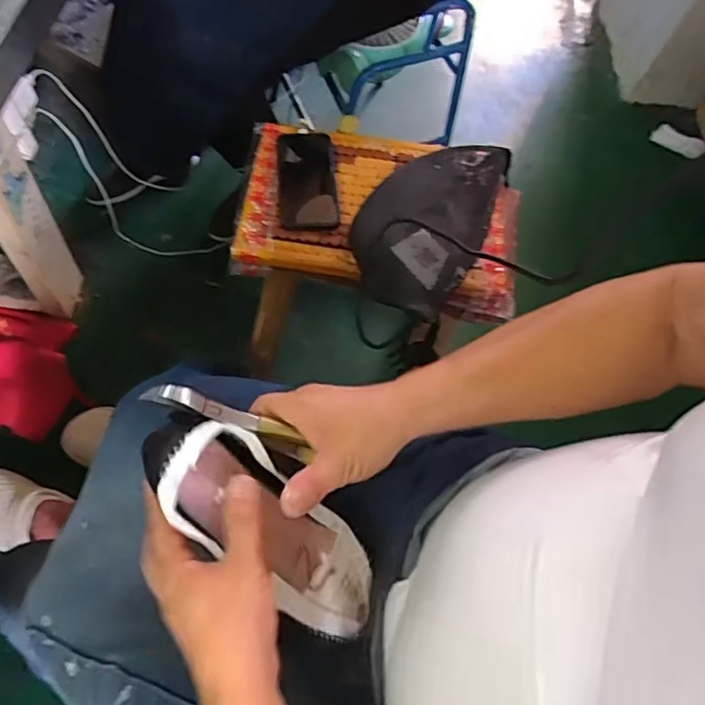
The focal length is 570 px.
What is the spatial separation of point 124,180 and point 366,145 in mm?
534

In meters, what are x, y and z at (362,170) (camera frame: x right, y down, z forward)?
(0.007, -0.259, 0.775)

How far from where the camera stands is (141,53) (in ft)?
2.811

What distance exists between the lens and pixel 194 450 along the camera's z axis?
16.15 inches

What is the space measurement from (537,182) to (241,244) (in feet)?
3.285

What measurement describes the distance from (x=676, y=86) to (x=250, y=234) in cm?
122.2

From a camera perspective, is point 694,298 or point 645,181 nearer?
point 694,298

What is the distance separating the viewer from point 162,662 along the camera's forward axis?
1.526 feet

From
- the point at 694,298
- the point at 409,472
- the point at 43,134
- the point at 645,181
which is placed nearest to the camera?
the point at 694,298

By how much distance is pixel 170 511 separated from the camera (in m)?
0.395

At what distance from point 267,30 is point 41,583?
0.788 m

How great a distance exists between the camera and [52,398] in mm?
1037

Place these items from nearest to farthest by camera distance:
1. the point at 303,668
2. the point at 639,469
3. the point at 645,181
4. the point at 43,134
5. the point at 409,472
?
1. the point at 639,469
2. the point at 303,668
3. the point at 409,472
4. the point at 43,134
5. the point at 645,181

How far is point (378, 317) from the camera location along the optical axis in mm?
672

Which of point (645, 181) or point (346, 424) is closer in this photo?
point (346, 424)

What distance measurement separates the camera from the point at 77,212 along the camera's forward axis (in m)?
1.066

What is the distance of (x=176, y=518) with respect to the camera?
396 millimetres

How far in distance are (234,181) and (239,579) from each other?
0.913 metres

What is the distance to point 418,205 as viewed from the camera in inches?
28.24

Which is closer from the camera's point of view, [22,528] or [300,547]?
[300,547]

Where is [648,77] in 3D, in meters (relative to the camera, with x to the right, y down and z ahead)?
(0.676, -0.662, 1.401)

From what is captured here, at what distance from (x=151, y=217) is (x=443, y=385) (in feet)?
2.940

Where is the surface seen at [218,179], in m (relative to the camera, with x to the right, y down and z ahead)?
(-0.282, -0.359, 1.096)
